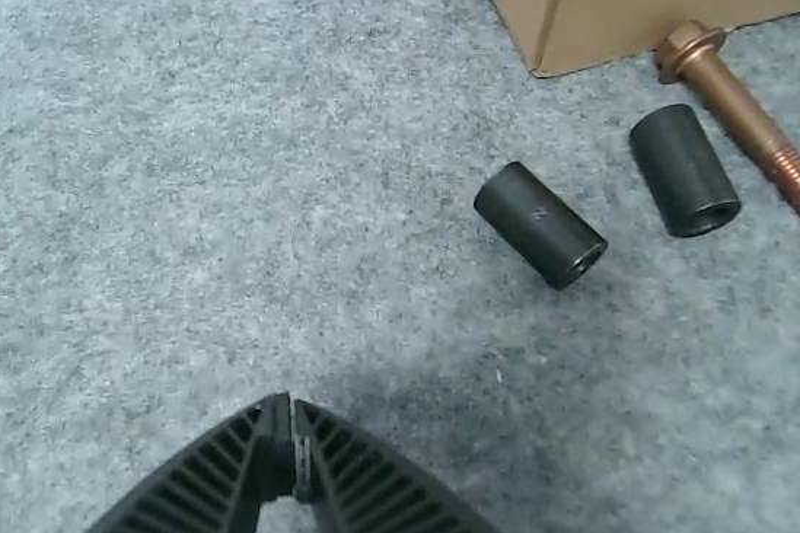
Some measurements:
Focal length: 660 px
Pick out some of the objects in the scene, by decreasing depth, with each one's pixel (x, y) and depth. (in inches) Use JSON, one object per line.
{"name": "copper-colored bolt", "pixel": [689, 54], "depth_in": 7.8}
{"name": "black cylinder", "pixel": [692, 192], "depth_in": 6.9}
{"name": "black cylinder", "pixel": [538, 224], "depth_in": 6.9}

